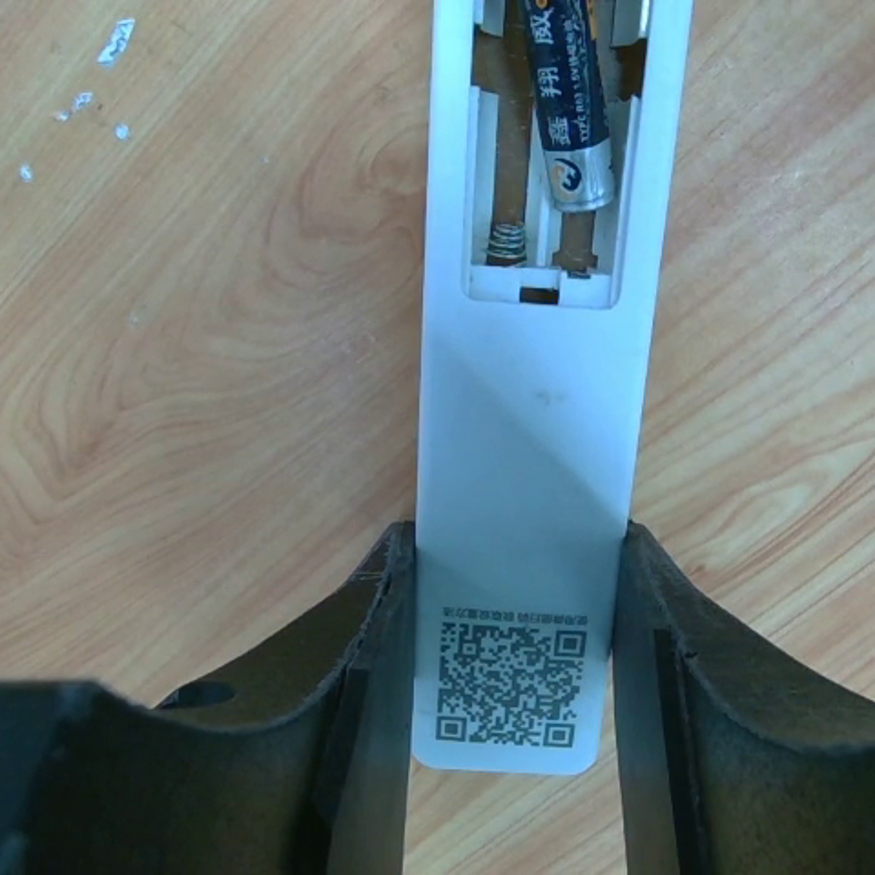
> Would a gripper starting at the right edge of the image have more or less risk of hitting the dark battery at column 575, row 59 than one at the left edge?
More
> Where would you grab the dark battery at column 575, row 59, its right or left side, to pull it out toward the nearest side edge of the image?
Right
